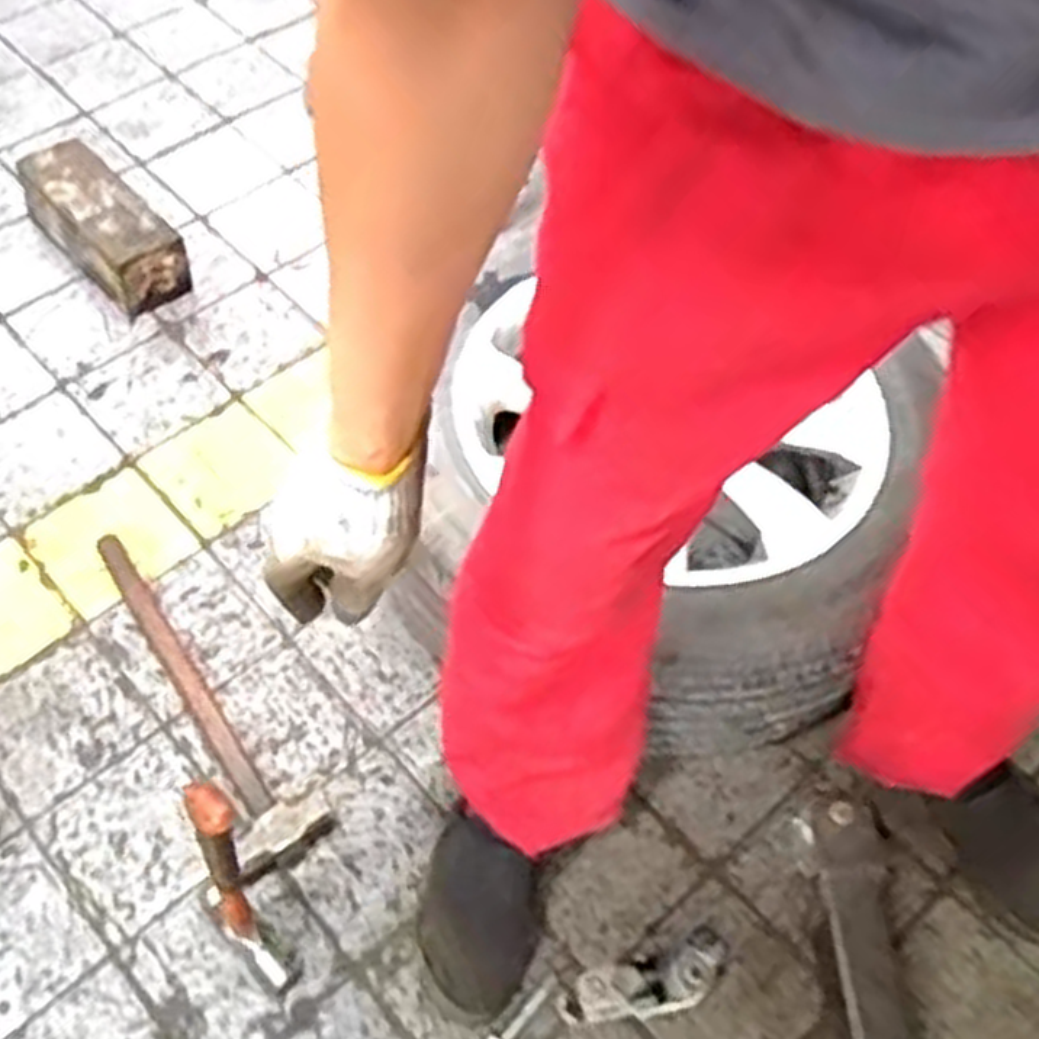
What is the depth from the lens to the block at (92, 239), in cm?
151.9
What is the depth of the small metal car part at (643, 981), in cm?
99.4
